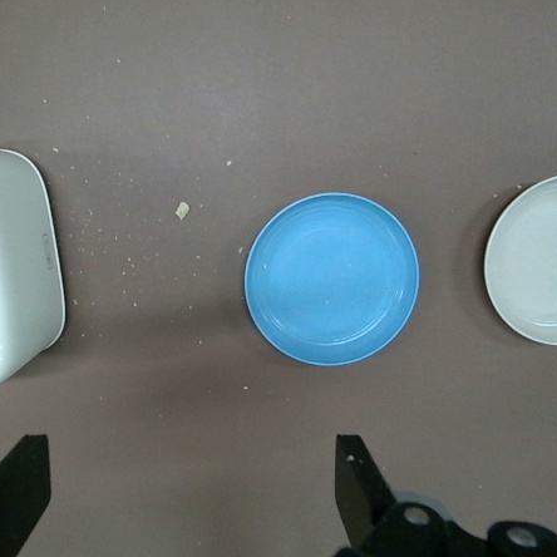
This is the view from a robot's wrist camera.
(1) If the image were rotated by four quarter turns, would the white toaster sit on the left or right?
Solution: Left.
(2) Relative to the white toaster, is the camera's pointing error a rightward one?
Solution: Yes.
